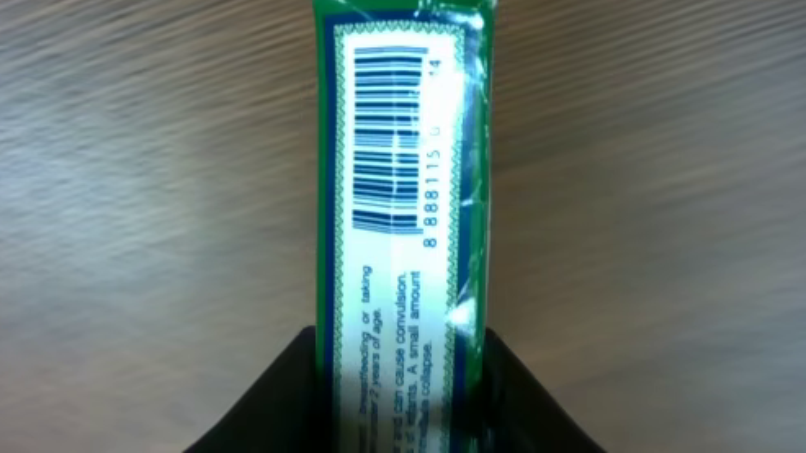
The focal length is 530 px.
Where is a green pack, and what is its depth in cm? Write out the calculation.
Location: (406, 13)
Edges: (319, 208), (488, 208)
Span in the image = 488 − 319 = 169 px
Actual span ≈ 2.3 cm
Distance from the camera = focal length × actual span ÷ span in the image = 530 × 2.3 ÷ 169 = 7.2 cm
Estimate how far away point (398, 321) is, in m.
0.07
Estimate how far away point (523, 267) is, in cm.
11.9
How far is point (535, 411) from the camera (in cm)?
6.4
